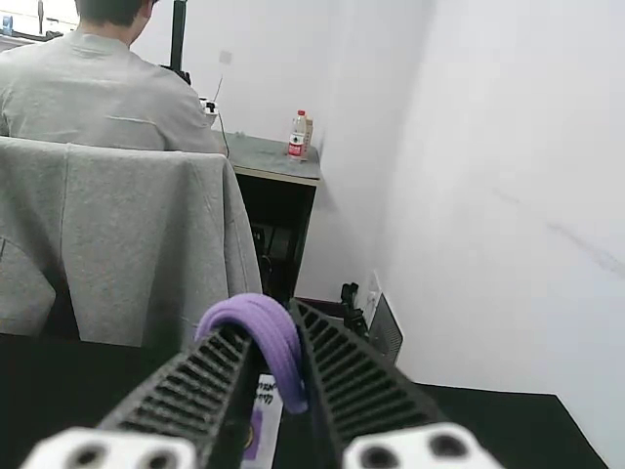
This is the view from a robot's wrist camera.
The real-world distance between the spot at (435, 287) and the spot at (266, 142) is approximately 112.5 centimetres.
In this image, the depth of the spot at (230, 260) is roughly 85.3 centimetres.
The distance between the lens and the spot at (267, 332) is 11.3 centimetres.
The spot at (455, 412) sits 59.9 centimetres from the camera.
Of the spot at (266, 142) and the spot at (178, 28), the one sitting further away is the spot at (266, 142).
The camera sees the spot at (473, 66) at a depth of 120.0 centimetres.
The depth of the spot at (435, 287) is 118.2 centimetres.
